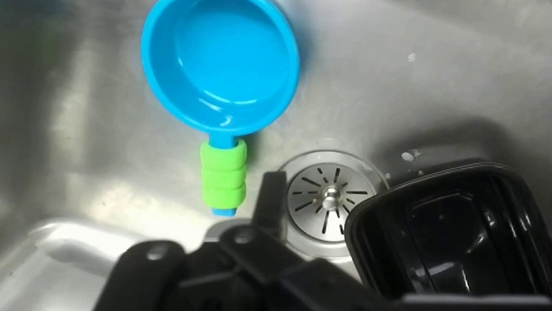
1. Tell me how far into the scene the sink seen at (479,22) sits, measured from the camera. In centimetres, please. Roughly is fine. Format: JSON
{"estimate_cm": 35}
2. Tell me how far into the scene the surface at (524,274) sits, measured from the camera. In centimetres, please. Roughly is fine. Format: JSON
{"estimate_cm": 39}
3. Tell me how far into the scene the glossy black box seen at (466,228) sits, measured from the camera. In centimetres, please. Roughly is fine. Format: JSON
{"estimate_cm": 41}
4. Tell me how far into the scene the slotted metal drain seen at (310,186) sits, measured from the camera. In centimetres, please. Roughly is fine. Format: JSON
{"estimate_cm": 45}
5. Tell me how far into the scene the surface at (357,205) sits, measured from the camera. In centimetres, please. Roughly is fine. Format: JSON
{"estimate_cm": 40}
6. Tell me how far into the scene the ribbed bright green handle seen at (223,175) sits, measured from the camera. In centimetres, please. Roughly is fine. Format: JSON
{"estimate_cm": 41}
